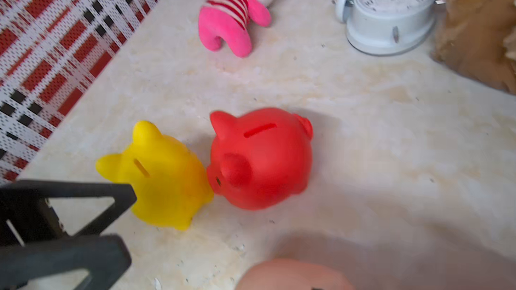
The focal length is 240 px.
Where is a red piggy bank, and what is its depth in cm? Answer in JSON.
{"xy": [260, 155], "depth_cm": 23.3}
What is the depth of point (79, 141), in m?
0.479
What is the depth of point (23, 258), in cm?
8.6
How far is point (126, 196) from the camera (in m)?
0.194
